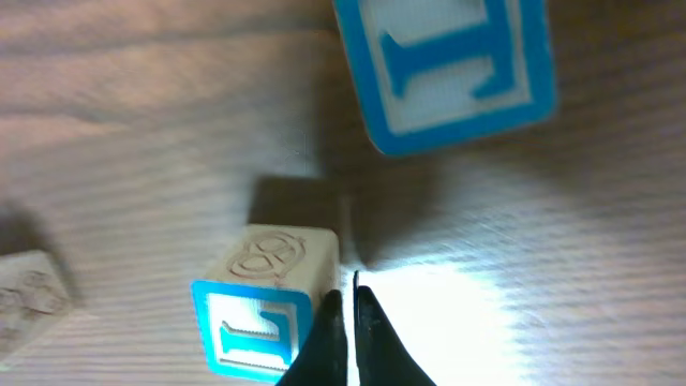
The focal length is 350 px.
**Not the pixel distance, the real one: how far is the spot at x=330, y=124 from the spot at x=146, y=300?**
Roughly 3.9 inches.

**Is the spot at x=198, y=212 in excess of 3 inches from the lens? (yes/no)**
Yes.

**I'd like the distance from the camera to the spot at x=452, y=305.**
Roughly 4.2 inches.

